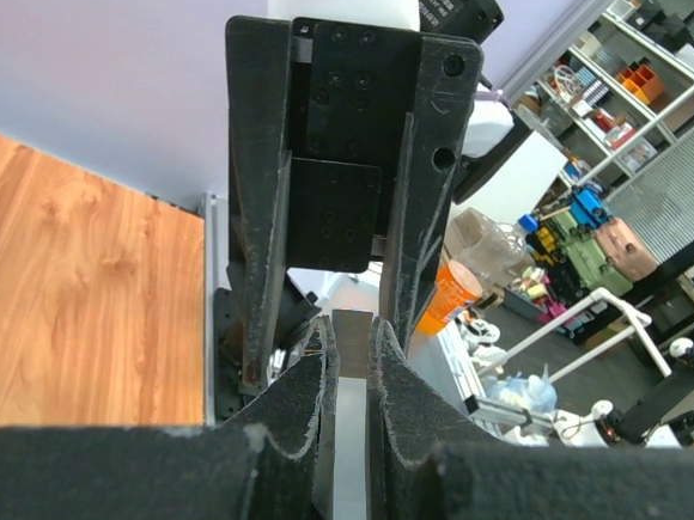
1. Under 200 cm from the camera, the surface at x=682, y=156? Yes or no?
no
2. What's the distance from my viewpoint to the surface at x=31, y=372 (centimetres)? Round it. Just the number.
49
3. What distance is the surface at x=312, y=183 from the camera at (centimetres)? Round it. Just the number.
21
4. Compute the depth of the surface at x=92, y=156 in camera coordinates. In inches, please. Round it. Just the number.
30
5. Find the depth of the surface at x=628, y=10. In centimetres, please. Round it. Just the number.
451
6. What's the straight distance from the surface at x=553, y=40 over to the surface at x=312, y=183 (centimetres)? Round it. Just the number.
74
